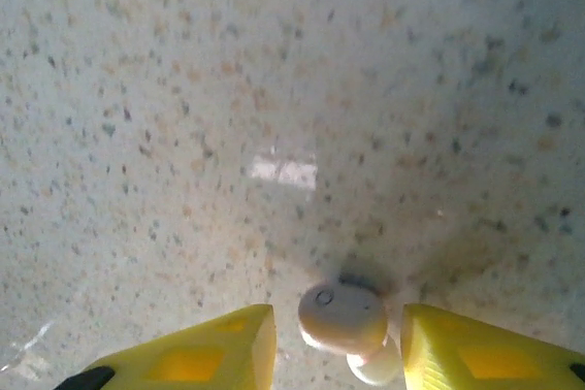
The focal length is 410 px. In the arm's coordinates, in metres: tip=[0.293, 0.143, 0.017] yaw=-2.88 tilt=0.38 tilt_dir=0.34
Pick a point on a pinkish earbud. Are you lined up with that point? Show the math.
Pinkish earbud: pixel (343, 315)
Going straight down, the gripper lands at: (337, 324)
Error right in the picture ~ 0.002 m
Error up in the picture ~ 0.006 m
Picture right, in the arm's axes = (cos(yaw), sin(yaw)) = (cos(-2.88), sin(-2.88)) = (-0.966, -0.259)
Picture up, in the arm's axes = (-sin(yaw), cos(yaw)) = (0.259, -0.966)
Move = error right * picture right + error up * picture up = 0.002 * (-0.966, -0.259) + 0.006 * (0.259, -0.966) = (0.000, -0.006) m
Target = tip + move = (0.293, 0.143) + (0.000, -0.006) = (0.293, 0.137) m
Length of the move = sqrt(0.000**2 + (-0.006)**2) = 0.006 m
Lined up (within 0.02 m)? 0.006 < 0.02, so yes
